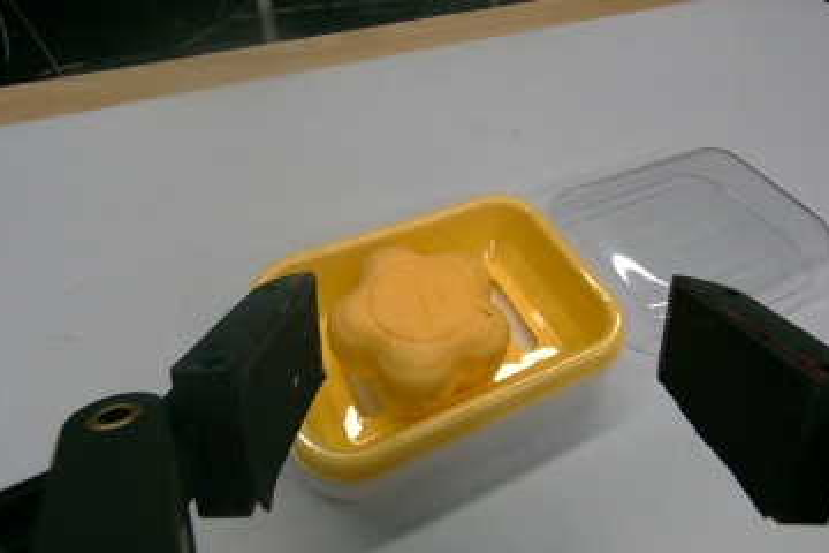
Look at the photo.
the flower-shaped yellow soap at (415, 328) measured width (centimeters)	6
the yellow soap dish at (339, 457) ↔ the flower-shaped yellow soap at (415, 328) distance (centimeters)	5
